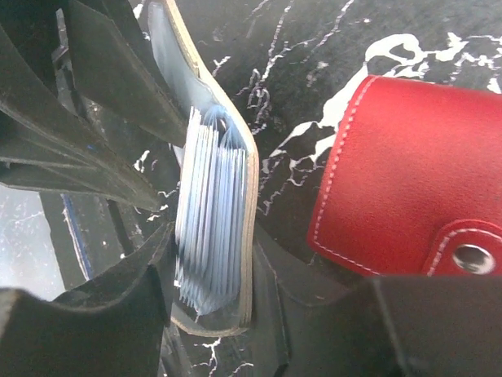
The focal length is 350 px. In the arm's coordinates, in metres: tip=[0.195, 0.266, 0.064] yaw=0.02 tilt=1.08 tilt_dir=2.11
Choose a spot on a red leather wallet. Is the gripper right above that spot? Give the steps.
Red leather wallet: pixel (440, 173)
Spot straight below the gripper: (278, 219)
Offset right in the picture ≈ 0.081 m
Offset up in the picture ≈ 0.022 m
Picture right, in the arm's axes = (cos(yaw), sin(yaw)) = (cos(0.02), sin(0.02)) = (1.000, 0.020)
Picture up, in the arm's axes = (-sin(yaw), cos(yaw)) = (-0.020, 1.000)
Move = offset right · picture right + offset up · picture up = 0.081 · (1.000, 0.020) + 0.022 · (-0.020, 1.000) = (0.081, 0.024) m
New position = tip + move = (0.195, 0.266) + (0.081, 0.024) = (0.276, 0.290) m
Distance to move = √(0.081² + 0.024²) = 0.084 m
Lined up (within 0.02 m)? 0.084 ≥ 0.02, so no
